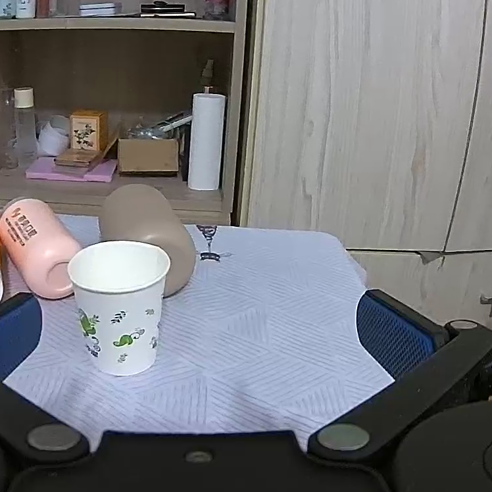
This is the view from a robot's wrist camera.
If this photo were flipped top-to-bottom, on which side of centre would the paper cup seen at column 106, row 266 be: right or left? left
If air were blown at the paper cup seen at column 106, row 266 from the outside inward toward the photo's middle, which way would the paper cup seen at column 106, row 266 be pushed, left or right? right
